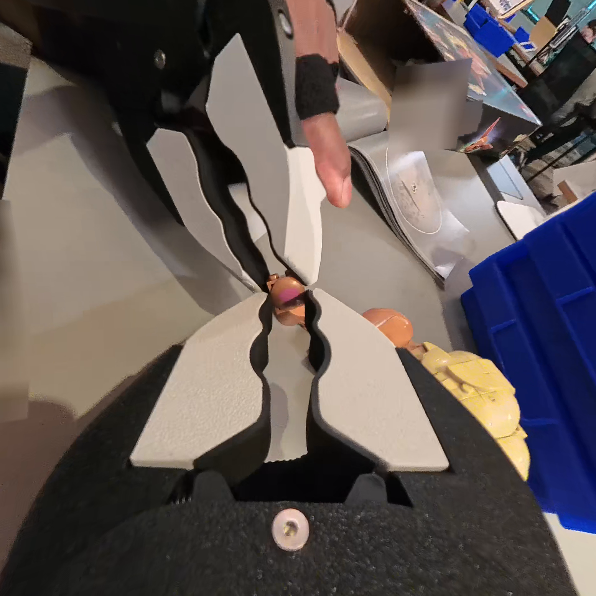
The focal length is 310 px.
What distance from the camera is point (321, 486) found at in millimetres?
155

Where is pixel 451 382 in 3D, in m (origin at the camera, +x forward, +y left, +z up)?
(0.146, -0.073, -0.041)

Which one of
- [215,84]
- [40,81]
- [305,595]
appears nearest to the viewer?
[305,595]

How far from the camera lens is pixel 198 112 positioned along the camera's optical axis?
0.502ft

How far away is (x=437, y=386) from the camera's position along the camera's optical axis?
8.2 centimetres

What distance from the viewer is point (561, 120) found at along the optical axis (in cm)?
317.3

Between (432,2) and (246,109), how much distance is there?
100.50 inches

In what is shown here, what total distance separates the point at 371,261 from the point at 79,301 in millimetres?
219

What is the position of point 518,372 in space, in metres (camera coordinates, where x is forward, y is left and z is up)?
(0.237, -0.168, -0.059)

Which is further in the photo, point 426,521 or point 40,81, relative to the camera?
point 40,81

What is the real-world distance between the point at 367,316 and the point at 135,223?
15.1cm

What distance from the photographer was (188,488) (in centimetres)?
6.0

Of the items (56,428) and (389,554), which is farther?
(56,428)

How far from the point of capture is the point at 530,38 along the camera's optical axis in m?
3.993

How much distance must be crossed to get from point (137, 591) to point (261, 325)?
7.1cm

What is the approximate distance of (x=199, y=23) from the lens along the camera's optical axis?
11.4 cm

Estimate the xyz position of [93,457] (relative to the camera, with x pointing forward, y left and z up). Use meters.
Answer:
(0.061, 0.042, -0.033)

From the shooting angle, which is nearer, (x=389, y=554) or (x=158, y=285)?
(x=389, y=554)

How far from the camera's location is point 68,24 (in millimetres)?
202

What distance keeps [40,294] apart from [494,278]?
1.044 ft

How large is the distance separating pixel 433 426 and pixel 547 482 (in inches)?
8.39

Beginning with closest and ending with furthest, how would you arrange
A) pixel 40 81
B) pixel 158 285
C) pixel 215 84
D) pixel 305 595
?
pixel 305 595 < pixel 215 84 < pixel 158 285 < pixel 40 81

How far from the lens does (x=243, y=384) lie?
3.13 inches
